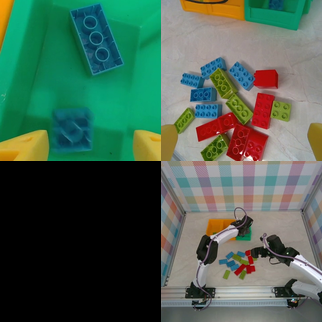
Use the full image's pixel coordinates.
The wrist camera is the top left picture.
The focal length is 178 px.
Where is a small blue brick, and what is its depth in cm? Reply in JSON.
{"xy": [72, 129], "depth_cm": 14.7}
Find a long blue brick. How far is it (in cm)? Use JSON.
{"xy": [96, 38], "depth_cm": 16.7}
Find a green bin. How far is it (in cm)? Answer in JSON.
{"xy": [159, 76], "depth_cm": 13.8}
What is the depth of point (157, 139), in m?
0.079
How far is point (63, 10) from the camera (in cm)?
18.0
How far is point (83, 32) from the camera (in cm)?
16.7
